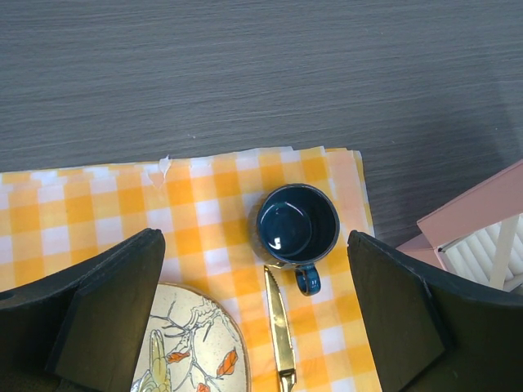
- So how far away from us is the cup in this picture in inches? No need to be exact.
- Approx. 14 inches
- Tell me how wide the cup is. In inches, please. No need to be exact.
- Approx. 3 inches
